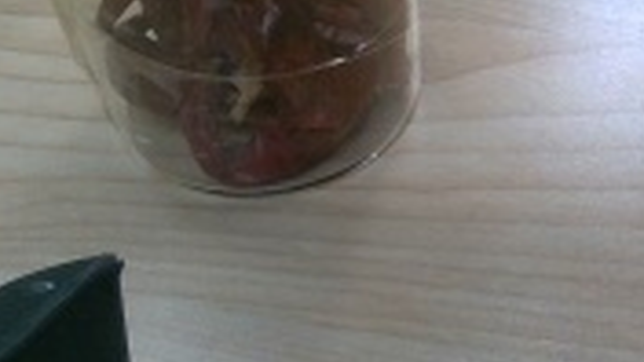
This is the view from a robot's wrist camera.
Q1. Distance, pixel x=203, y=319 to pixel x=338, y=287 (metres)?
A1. 0.024 metres

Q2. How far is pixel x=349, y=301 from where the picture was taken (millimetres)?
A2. 138 millimetres

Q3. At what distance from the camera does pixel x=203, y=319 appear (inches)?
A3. 5.5 inches

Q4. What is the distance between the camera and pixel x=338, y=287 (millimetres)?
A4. 140 millimetres

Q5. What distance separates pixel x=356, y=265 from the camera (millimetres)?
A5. 143 millimetres

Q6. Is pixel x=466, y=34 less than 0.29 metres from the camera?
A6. yep

